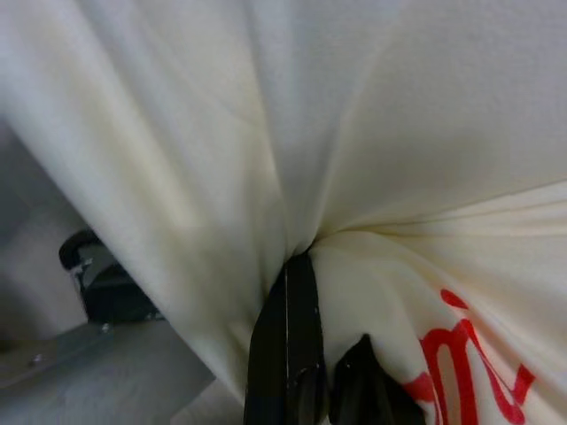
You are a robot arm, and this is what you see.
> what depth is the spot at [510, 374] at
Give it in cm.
9.2
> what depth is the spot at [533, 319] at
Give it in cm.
9.6
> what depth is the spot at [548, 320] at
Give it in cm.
9.6
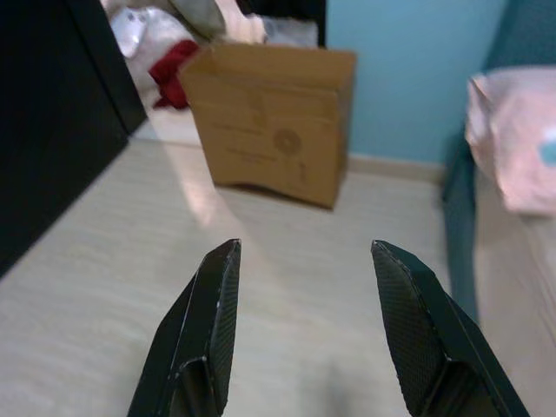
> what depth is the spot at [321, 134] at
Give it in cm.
83.8
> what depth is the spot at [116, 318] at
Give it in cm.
85.2
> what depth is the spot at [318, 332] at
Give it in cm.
78.7
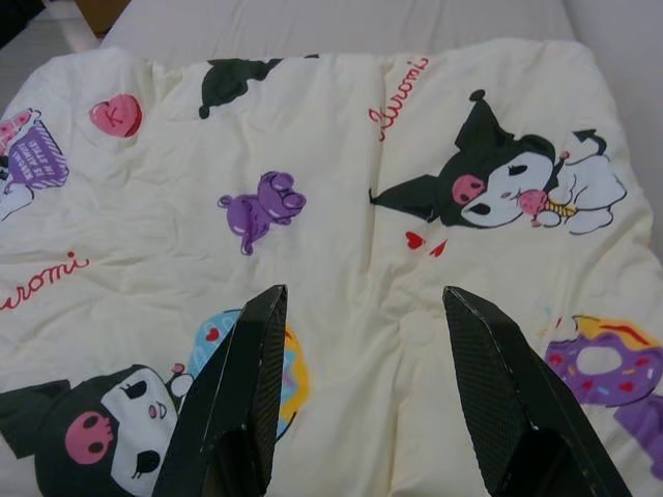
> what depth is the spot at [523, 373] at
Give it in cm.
7.7
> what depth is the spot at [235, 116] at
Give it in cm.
57.9
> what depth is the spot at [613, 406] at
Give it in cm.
31.7
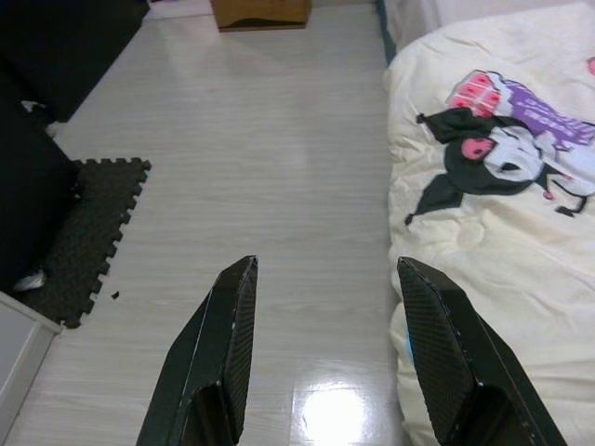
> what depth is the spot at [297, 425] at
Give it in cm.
71.7
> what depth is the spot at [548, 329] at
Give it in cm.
33.7
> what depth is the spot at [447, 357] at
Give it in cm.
7.9
